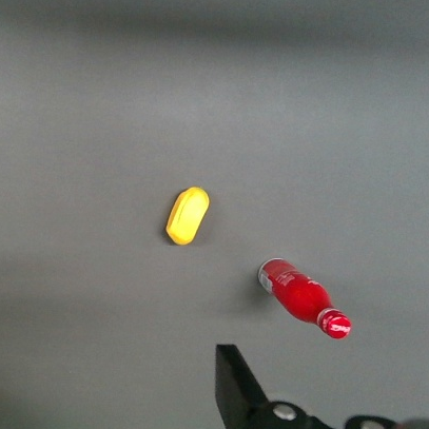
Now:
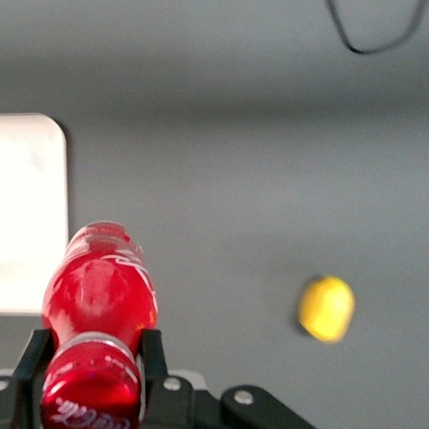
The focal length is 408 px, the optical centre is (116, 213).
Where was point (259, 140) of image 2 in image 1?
[141, 53]
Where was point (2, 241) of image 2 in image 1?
out of view
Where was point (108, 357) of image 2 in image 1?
moved
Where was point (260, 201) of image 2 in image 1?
[138, 111]
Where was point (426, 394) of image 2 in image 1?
[273, 305]
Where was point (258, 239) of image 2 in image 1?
[133, 148]
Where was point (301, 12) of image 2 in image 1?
out of view
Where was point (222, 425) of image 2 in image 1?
on the gripper
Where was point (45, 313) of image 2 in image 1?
moved
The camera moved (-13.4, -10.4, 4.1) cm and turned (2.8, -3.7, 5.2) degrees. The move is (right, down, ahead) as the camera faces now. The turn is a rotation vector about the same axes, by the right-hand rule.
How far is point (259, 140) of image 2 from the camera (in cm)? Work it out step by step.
Match in image 1: (141, 53)
Lens distortion: small
Corrected for the turn = (141, 53) rotated by (-2.8, 3.7, -5.2) degrees = (153, 72)
Shift in x = 153 - 259 = -106 px
Pixels from centre = 153 - 116 = 37 px
Depth = (focal length * move right - pixels from centre * move ahead) / shift = (408 * (-13.4) - 37 * 4.1) / (-106) = (-5467.2 - 151.7) / (-106) = -5618.9 / (-106) = 53.0 cm
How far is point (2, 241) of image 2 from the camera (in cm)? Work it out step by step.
Match in image 1: out of view, so can't triangulate
Depth ~ 55.5 cm
